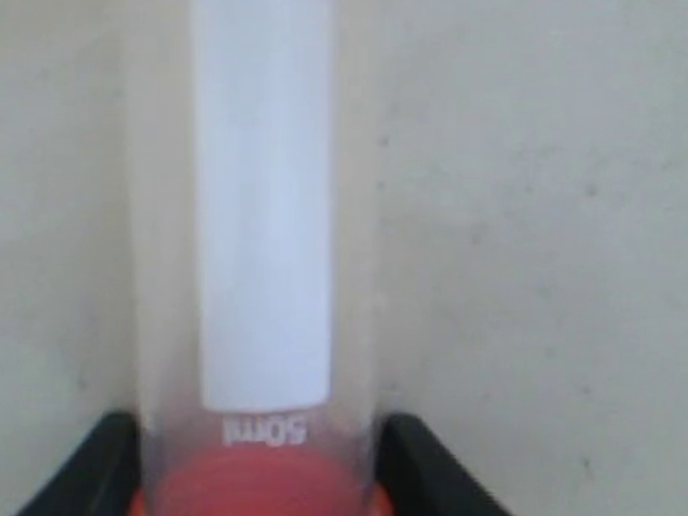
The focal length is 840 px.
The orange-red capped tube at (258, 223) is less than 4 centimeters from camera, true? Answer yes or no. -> No
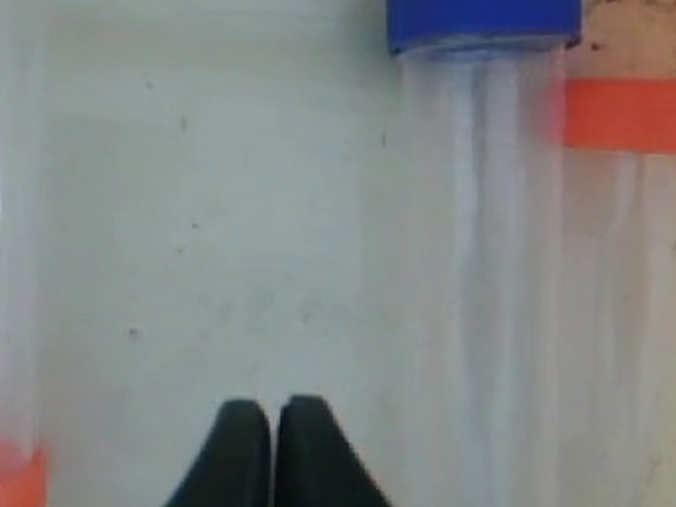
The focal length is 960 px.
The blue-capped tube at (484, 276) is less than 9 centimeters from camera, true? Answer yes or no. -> No
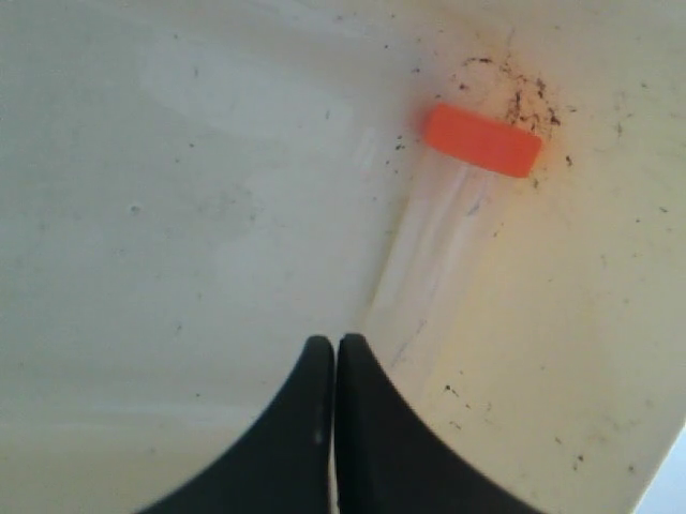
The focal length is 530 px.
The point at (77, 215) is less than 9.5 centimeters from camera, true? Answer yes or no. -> No
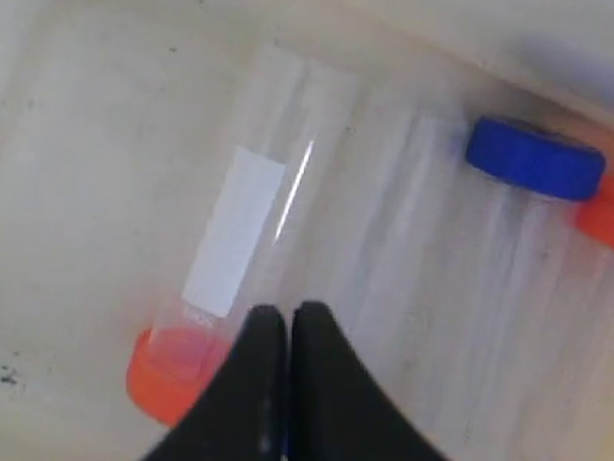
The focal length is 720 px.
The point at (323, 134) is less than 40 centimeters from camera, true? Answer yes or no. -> Yes
